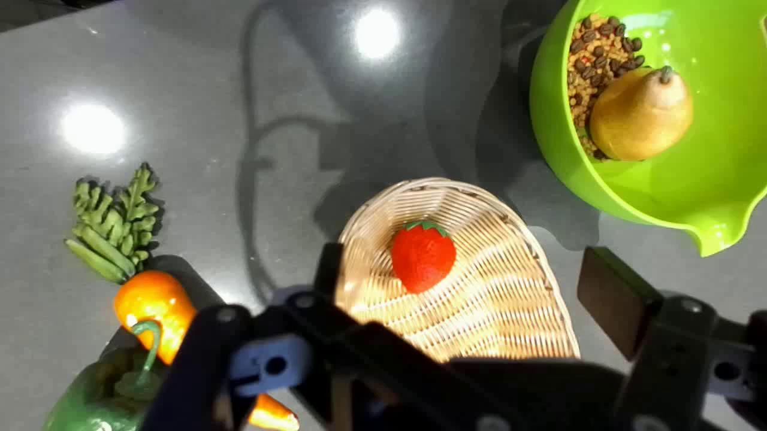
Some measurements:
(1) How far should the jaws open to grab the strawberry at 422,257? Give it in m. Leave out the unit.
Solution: 0.05
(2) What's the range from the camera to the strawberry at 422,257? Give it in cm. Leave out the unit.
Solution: 29
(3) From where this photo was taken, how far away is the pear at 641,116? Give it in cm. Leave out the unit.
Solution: 30
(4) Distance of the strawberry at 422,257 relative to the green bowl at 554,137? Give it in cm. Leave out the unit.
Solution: 12
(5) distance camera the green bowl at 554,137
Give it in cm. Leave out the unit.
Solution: 29
